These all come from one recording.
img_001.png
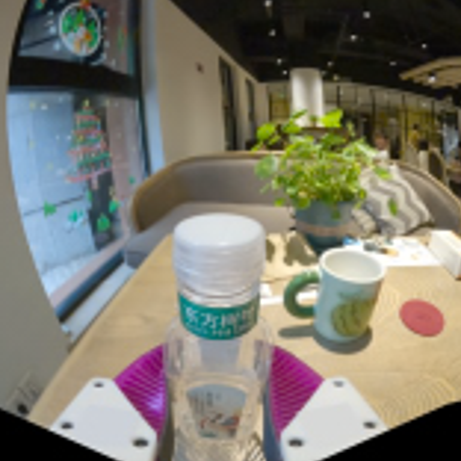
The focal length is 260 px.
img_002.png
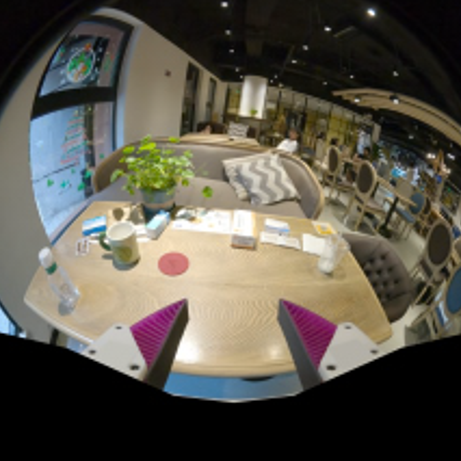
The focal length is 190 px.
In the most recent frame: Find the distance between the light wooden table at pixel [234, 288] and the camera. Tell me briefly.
It's roughly 46.8 cm from the lens.

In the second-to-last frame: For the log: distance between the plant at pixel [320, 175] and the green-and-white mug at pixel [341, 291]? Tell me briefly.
Around 25.9 cm, point to point.

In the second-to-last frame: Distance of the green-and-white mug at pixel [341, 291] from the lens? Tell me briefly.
26.5 cm or so.

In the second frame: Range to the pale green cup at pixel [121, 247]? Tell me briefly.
Close to 43.5 cm.

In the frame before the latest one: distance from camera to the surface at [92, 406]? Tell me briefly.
Somewhere near 7.0 cm.

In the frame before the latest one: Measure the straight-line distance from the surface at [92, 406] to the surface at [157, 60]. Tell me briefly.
roughly 199.5 cm

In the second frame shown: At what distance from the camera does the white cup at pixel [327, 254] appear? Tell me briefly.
I'd say 52.5 cm.

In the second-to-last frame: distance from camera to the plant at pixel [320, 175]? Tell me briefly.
It's 45.6 cm away.

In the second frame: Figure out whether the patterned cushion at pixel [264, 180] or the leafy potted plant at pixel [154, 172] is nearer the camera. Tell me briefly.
The leafy potted plant.

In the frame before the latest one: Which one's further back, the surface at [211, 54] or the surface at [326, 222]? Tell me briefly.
the surface at [211, 54]

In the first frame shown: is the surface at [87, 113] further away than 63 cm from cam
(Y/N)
Y

